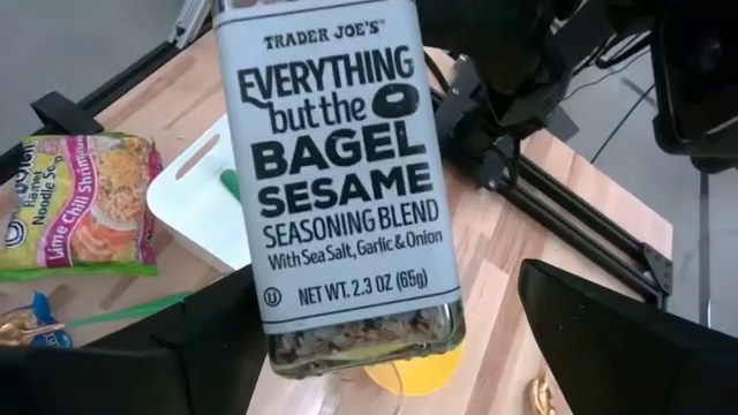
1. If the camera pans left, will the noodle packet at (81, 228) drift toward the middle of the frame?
yes
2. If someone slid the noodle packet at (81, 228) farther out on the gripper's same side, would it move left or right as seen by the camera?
left
